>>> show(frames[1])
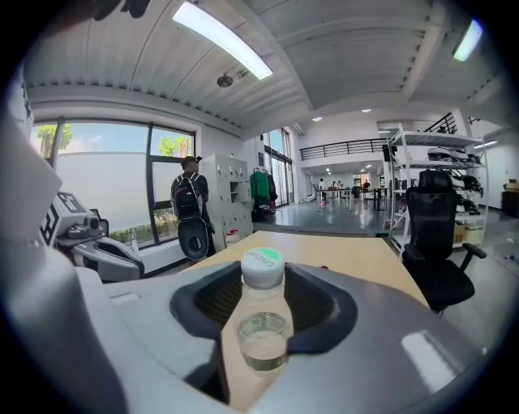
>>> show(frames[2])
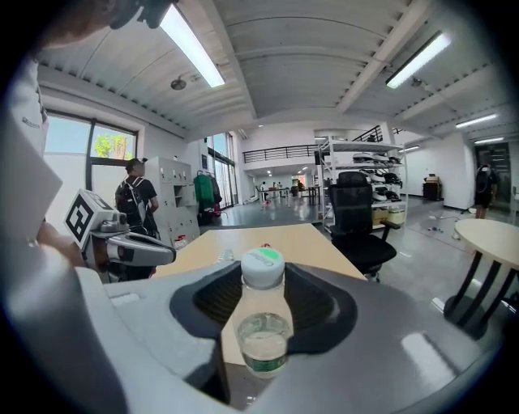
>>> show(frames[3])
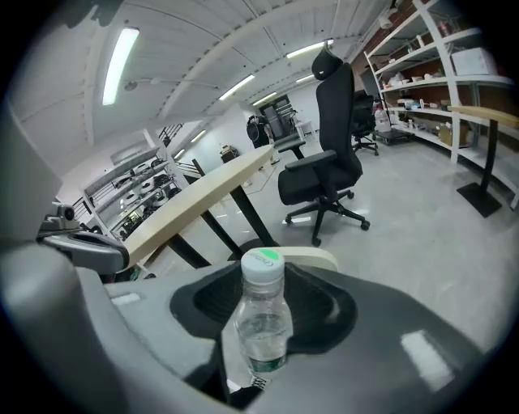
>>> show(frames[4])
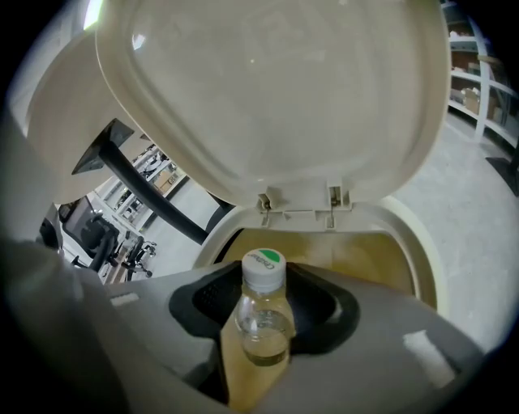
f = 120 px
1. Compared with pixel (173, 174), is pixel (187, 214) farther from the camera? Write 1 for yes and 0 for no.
0
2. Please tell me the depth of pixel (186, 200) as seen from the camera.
5.0 feet
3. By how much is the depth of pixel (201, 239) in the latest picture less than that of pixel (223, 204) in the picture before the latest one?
6.3 feet
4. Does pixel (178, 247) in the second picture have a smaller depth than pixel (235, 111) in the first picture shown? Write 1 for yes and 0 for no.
1
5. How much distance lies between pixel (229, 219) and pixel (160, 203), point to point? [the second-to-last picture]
5.5 feet
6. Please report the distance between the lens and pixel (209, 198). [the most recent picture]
3.9 feet
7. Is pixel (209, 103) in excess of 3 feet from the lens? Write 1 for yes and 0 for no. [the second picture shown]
1
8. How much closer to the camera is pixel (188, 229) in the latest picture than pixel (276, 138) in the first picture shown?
15.0 feet
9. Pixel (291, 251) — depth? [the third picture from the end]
2.3 feet
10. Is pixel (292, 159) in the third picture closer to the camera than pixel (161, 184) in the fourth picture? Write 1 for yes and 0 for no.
0
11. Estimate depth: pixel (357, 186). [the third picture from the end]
3.5 feet
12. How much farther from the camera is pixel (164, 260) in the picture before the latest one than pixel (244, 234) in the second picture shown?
1.8 feet
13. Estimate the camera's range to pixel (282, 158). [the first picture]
17.5 feet
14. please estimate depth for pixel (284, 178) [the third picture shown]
2.8 feet
